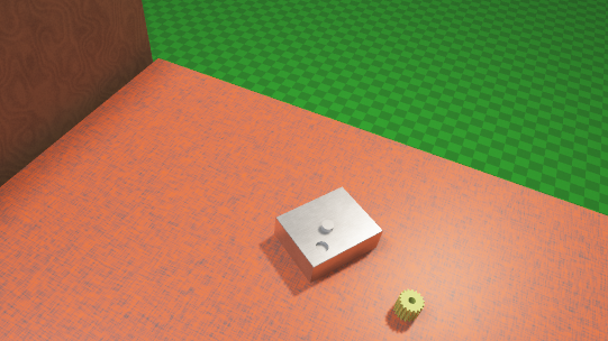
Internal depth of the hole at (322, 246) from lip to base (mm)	4 millimetres
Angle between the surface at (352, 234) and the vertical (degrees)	90 degrees
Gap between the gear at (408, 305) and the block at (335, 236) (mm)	63 millimetres
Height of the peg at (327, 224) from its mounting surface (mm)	6 millimetres
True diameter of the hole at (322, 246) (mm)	14 millimetres
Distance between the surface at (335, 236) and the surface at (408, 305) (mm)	100 millimetres
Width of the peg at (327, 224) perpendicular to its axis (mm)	13 millimetres
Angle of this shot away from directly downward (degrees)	44 degrees
